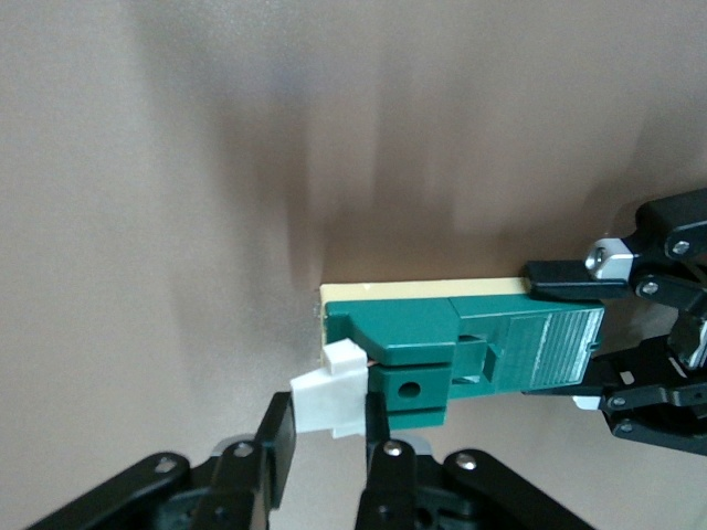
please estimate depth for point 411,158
About 17 cm.
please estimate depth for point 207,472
About 12 cm.
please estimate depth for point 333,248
About 18 cm.
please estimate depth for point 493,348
About 17 cm.
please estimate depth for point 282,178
About 17 cm.
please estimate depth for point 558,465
About 26 cm.
